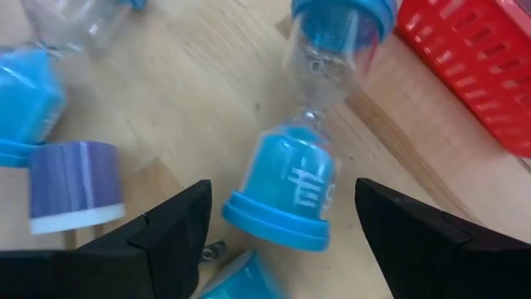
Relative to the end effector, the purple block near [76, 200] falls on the left.
